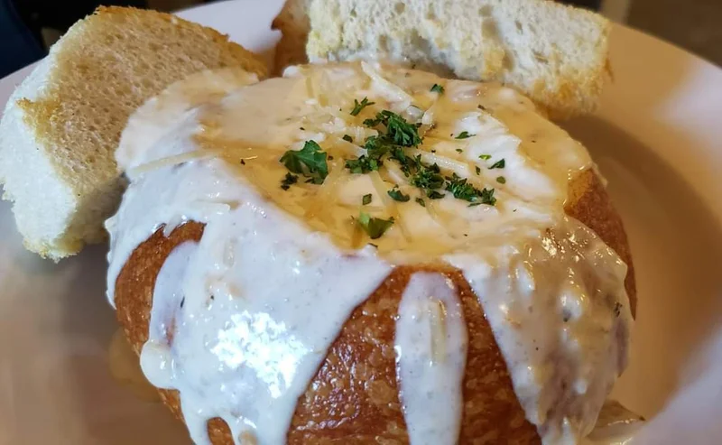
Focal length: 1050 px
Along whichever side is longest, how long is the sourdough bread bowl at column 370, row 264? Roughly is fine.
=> About 5in, I think.
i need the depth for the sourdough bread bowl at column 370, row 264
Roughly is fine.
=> 10in.
